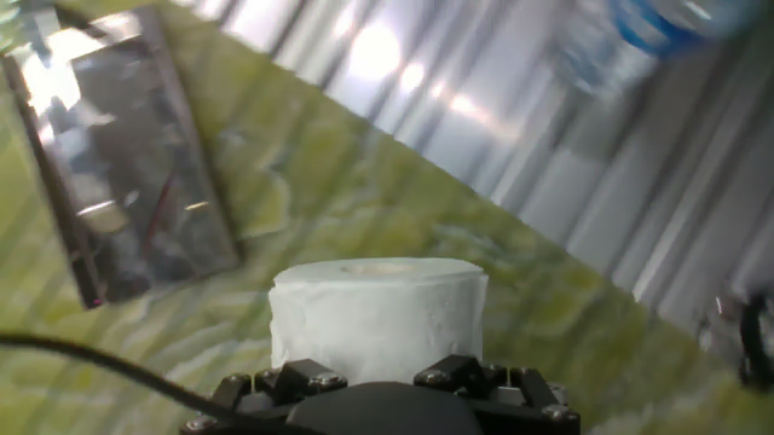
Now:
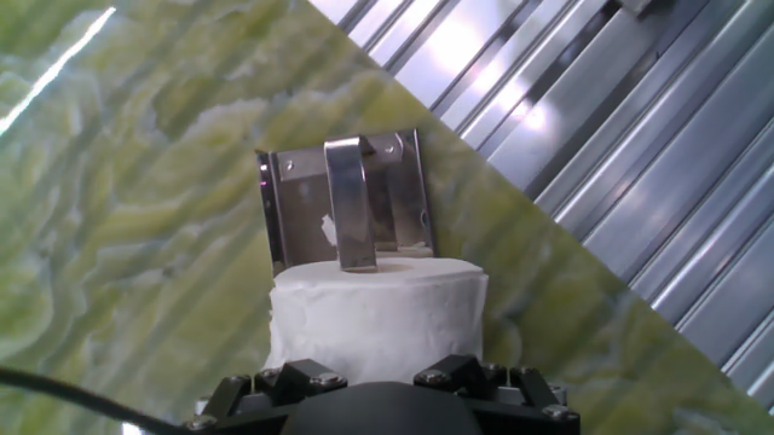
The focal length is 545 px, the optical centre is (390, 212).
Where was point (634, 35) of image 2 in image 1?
out of view
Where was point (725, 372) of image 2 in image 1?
[471, 188]
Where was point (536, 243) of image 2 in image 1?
[289, 98]
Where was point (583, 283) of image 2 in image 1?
[336, 128]
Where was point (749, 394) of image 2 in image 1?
[495, 204]
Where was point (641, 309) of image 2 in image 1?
[390, 144]
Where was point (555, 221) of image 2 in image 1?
[303, 76]
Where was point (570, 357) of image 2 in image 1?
[334, 195]
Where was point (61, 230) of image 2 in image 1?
out of view
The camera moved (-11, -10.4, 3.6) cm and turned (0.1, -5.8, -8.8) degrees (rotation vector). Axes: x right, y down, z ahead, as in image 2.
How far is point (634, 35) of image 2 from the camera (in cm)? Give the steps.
Match in image 1: out of view, so can't triangulate
Depth: about 34.4 cm
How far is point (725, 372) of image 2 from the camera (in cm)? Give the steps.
Match in image 1: (471, 188)
Lens distortion: small
With the camera's turn undone = (471, 188) rotated by (-0.1, 5.8, 8.8) degrees = (531, 206)
Shift in x = 531 - 725 = -194 px
Pixels from centre = 531 - 390 = 141 px
Depth = (focal length * move right - pixels from centre * move ahead) / shift = (545 * (-11) - 141 * 3.6) / (-194) = (-5995 - 507.6) / (-194) = -6502.6 / (-194) = 33.5 cm
